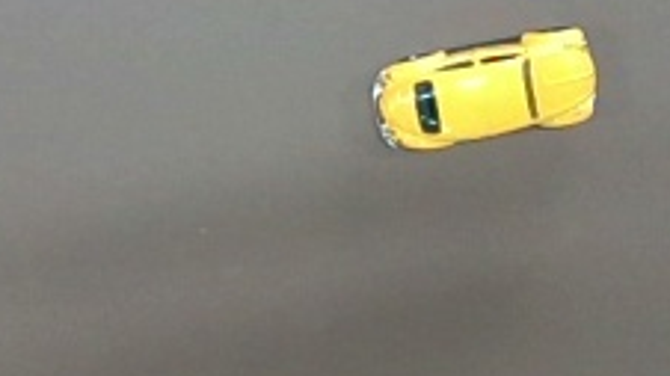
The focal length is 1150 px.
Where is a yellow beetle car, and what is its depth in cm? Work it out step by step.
Pixel: (535, 78)
Edges: (374, 110), (593, 71)
Apparent size = √((593 - 374)² + (110 - 71)²) = 222 px
Real size ≈ 10.7 cm
Depth = focal length × real size / apparent size = 1150 × 10.7 / 222 = 55.4 cm
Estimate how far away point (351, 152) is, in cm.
58.3
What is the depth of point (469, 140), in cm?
58.1
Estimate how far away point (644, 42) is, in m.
0.573
